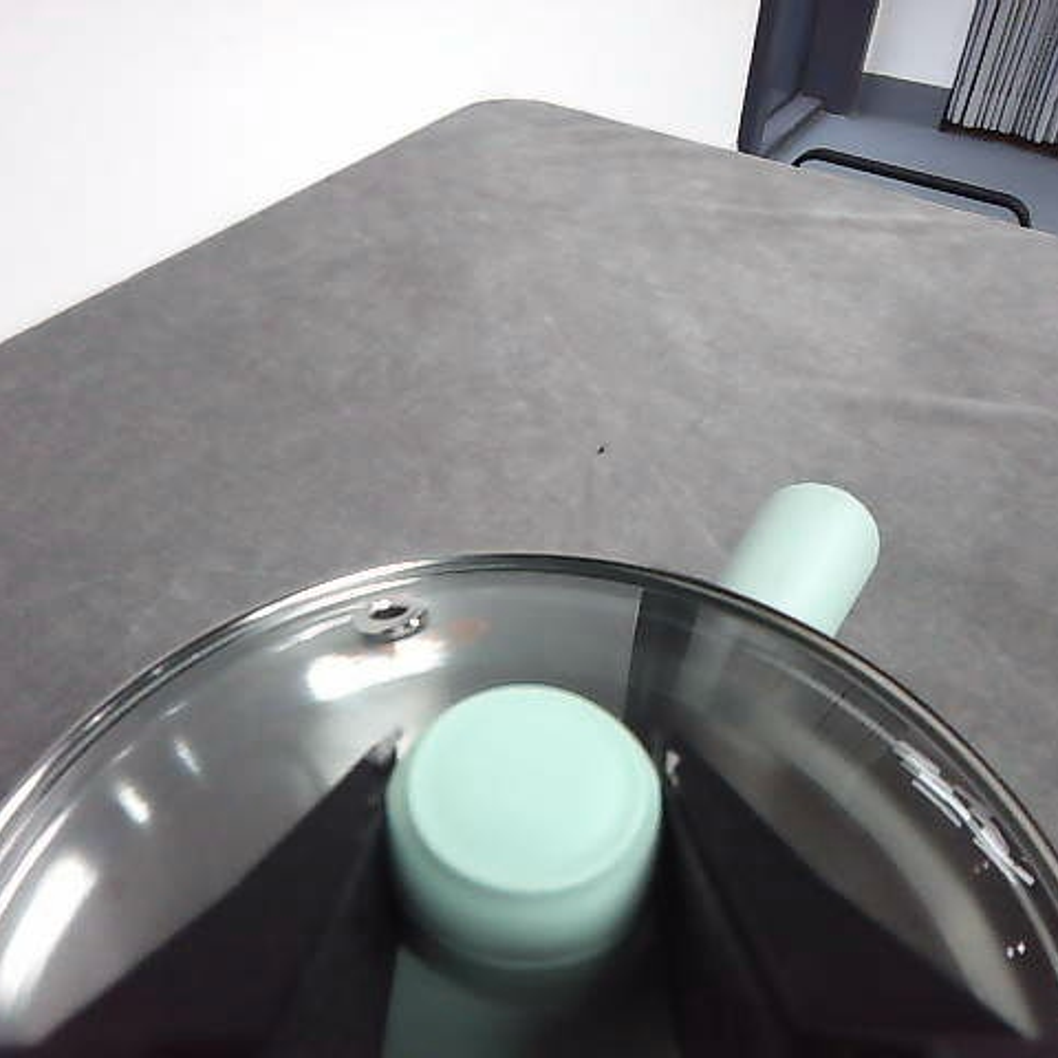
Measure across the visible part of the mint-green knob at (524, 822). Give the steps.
Physical span ≈ 3.1 cm
Edges: (524, 684), (524, 968)
Span in pixels = 968 - 684 = 284 px
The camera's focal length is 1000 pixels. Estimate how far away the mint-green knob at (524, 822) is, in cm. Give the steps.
Distance from the camera = focal length × physical span / span in pixels = 1000 × 3.1 / 284 = 10.9 cm
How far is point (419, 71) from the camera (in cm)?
71.3
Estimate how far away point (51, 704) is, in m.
0.342
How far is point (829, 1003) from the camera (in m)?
0.070
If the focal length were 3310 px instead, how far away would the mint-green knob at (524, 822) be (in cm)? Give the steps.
Distance from the camera = focal length × physical span / span in pixels = 3310 × 3.1 / 284 = 36.1 cm
